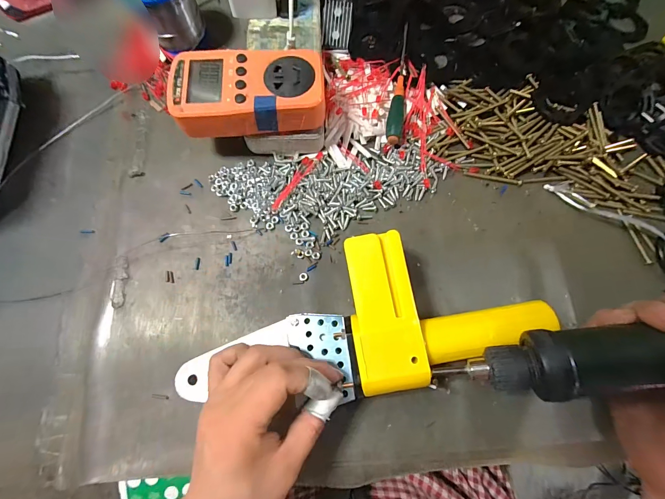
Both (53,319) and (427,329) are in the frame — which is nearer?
(427,329)

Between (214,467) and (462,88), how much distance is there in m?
0.389

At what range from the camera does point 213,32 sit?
13.86 inches

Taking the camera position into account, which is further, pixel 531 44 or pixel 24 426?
pixel 531 44

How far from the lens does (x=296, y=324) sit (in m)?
0.241

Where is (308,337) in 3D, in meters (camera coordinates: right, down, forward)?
(-0.019, 0.068, 0.238)

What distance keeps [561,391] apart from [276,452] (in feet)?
0.557

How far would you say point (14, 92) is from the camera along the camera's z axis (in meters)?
0.300

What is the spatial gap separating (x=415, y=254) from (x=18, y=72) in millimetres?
441

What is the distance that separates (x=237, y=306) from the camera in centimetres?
26.6

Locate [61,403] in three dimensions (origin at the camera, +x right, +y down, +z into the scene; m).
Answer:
(-0.209, 0.119, 0.240)

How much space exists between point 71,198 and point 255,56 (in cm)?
21.8

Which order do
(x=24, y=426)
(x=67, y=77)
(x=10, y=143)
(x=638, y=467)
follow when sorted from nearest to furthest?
1. (x=638, y=467)
2. (x=24, y=426)
3. (x=10, y=143)
4. (x=67, y=77)

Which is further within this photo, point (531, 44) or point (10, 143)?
point (531, 44)

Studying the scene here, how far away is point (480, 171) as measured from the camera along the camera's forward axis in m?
0.311

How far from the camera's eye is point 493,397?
25.4 cm

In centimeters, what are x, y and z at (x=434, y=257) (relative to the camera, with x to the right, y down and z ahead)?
(9.4, 0.8, 28.6)

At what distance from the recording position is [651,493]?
0.186 m

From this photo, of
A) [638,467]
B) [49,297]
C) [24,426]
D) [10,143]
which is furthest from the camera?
[10,143]

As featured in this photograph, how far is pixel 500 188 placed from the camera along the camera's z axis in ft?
1.015

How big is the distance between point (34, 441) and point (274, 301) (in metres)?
0.203

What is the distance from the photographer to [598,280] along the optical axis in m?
0.280

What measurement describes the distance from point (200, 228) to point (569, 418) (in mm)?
348
